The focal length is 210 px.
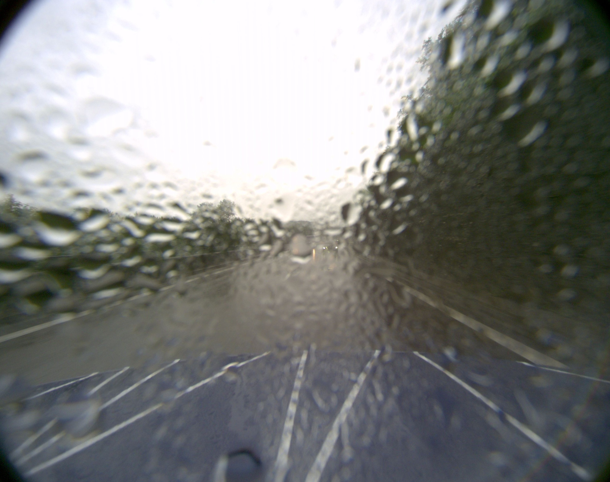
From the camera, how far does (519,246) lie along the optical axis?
4670 millimetres

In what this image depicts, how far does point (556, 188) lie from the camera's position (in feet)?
13.7

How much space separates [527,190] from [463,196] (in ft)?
7.44

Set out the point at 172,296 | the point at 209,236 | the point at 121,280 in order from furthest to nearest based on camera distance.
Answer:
the point at 209,236, the point at 121,280, the point at 172,296

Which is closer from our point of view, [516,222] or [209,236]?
[516,222]

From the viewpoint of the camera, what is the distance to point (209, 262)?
43.7 feet

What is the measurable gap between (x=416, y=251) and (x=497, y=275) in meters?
4.56

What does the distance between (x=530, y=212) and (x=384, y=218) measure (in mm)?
11523

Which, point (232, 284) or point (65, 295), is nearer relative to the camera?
point (65, 295)

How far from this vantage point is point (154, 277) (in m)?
9.00

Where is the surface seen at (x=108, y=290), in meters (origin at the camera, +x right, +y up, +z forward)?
(-6.50, -1.56, 7.06)

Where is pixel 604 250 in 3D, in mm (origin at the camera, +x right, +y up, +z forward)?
(4519, -109, 3244)

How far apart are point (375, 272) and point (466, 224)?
184 inches

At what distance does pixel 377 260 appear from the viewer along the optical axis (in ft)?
47.0

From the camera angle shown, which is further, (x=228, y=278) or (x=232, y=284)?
(x=228, y=278)

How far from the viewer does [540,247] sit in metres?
4.17

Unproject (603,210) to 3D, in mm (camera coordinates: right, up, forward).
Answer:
(4665, 514, 3366)

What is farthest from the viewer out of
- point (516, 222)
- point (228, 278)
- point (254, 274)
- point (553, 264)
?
point (254, 274)

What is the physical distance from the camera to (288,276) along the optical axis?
9944 mm

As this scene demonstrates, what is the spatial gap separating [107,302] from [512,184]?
11277mm

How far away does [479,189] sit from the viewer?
6.29 meters

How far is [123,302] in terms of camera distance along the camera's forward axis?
625cm

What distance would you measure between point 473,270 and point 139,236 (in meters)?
21.0
